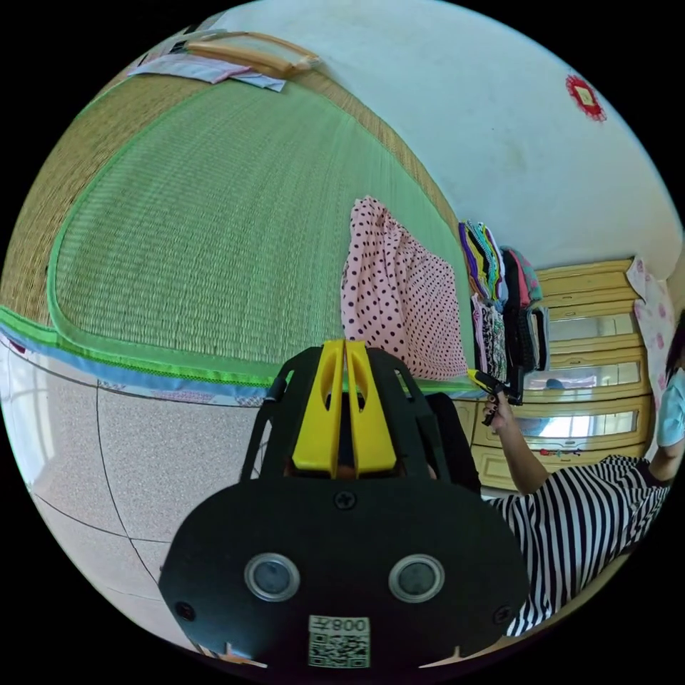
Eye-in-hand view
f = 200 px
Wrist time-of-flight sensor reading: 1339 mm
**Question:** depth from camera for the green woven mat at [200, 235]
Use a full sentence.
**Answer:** Along the camera's viewing axis, the green woven mat at [200, 235] is 0.195 metres out.

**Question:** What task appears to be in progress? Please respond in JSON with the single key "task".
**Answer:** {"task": "folding or arranging clothes"}

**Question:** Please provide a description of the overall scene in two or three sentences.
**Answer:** The photo shows a fisheye view of a room, with a black and yellow gripper in the foreground and a spotted pink garment lying on a green woven mat. Stacks of clothing rest beyond the garment, near a set of pale yellow drawers. On the right, a person in a black and white striped top holds another black and yellow device.

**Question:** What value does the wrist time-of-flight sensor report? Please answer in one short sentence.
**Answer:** The wrist time-of-flight sensor reports 1339 mm.

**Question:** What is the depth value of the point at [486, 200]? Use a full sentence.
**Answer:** The point at [486, 200] lies at roughly 0.918 metres from the camera.

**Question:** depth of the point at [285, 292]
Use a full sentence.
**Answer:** The distance from the camera to the point at [285, 292] is 0.280 metres.

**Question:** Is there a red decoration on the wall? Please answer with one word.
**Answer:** Yes

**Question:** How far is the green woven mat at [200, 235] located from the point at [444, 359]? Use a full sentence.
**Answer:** The 3D distance between the green woven mat at [200, 235] and the point at [444, 359] comes to 0.653 metres.

